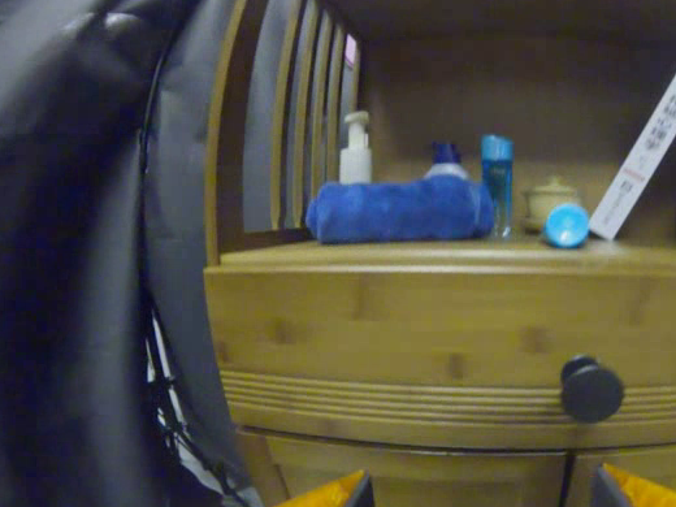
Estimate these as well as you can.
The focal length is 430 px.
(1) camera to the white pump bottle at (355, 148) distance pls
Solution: 49.6 cm
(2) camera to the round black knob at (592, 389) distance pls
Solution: 18.0 cm
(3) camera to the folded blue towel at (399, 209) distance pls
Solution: 36.9 cm
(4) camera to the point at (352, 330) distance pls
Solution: 24.9 cm
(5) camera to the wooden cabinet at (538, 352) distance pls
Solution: 21.0 cm
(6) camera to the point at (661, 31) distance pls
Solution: 38.6 cm
